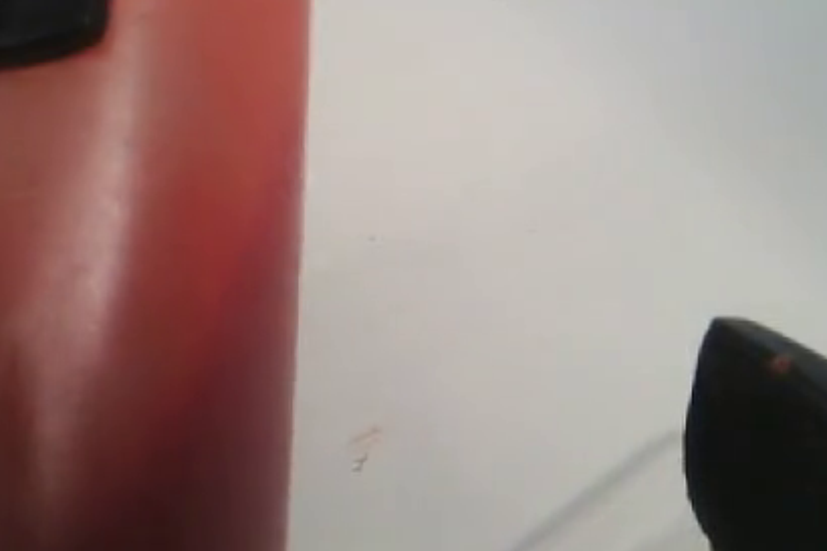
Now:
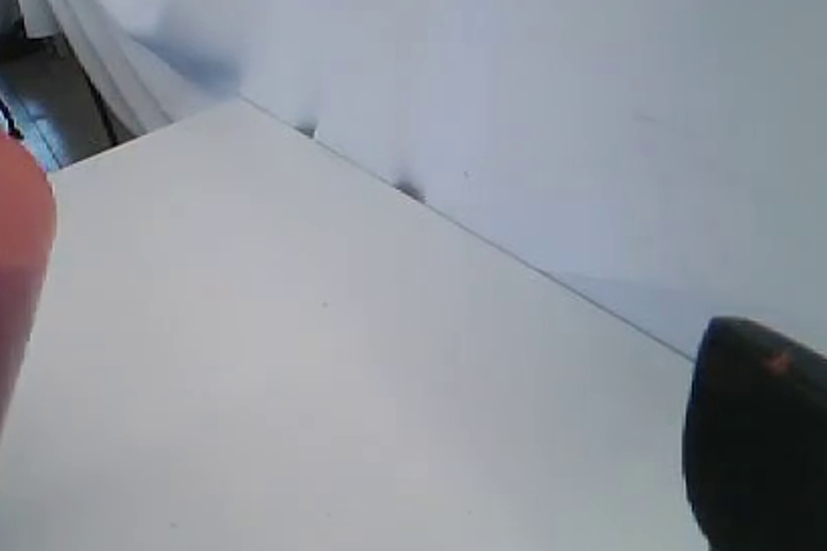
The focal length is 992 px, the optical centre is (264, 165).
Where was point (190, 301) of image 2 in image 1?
out of view
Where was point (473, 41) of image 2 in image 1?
out of view
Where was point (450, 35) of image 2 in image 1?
out of view
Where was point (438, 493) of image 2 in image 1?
[678, 205]
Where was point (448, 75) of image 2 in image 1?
out of view
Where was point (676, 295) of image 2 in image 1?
out of view
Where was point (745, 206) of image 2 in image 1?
out of view
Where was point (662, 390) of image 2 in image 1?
out of view
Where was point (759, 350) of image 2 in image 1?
on the gripper
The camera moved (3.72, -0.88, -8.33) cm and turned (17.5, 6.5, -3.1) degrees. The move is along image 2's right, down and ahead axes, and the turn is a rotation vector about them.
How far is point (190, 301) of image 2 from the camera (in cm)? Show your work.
Same point in image 1: out of view, so can't triangulate
Depth by eye ~ 74.5 cm
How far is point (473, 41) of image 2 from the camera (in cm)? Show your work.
Same point in image 1: out of view, so can't triangulate
Depth by eye ~ 62.4 cm
